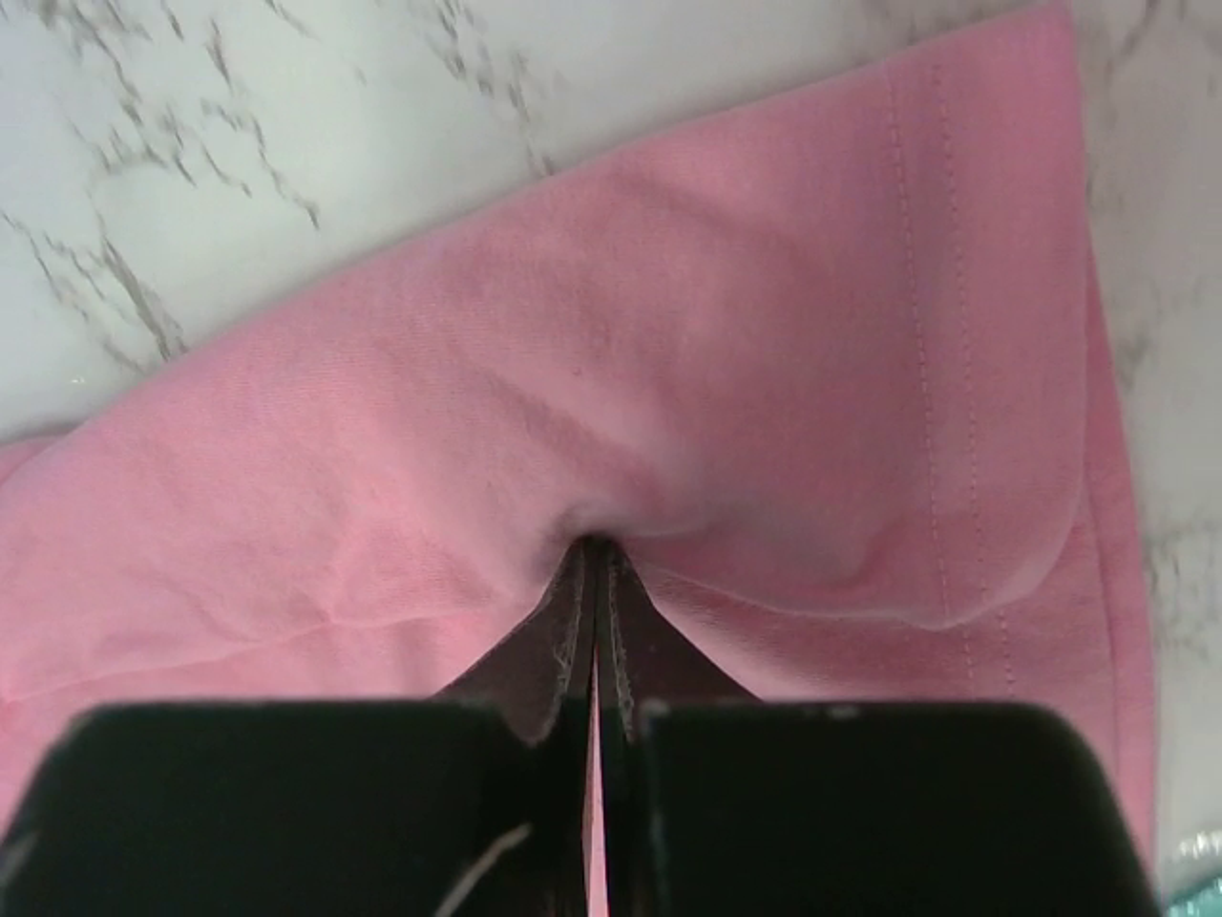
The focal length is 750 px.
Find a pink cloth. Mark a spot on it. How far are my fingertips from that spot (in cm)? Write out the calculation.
Where the fingertips would meet: pixel (597, 564), depth ≈ 14.9 cm
Pink cloth: pixel (787, 344), depth ≈ 12.4 cm
Ahead = object depth − fingertip depth = 12.4 − 14.9 = -2.5 cm
Right of the fingertips ≈ 3.2 cm
Down from the fingertips ≈ -4.0 cm
Total distance = √(ahead² + right² + down²) = √((-2.5)² + 3.2² + (-4.0)²) = 5.7 cm
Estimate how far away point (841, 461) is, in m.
0.13
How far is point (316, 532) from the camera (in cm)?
16.1
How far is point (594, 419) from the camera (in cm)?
13.6
